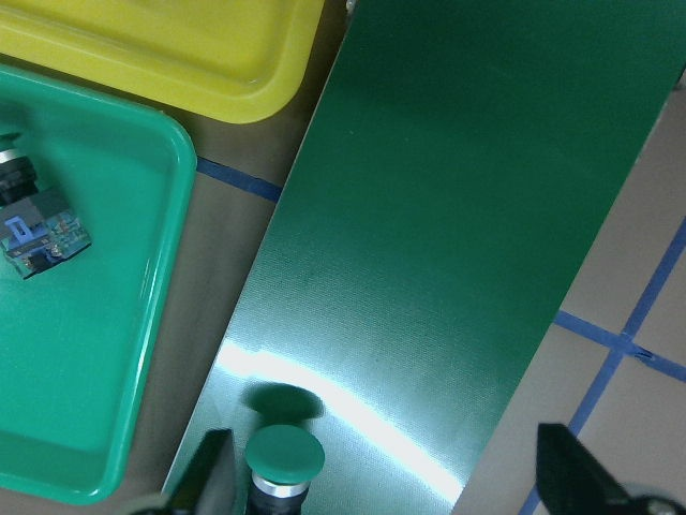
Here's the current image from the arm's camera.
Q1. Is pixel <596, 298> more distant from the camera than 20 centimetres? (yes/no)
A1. yes

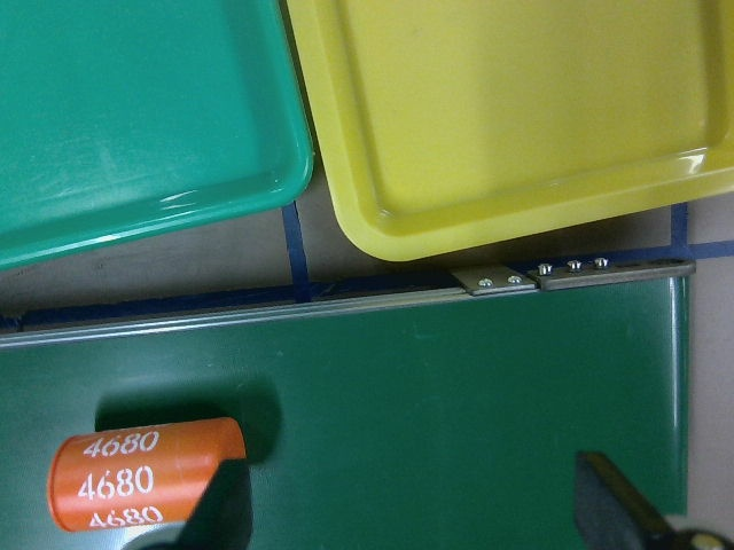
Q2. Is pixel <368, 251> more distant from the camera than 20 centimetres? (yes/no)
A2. yes

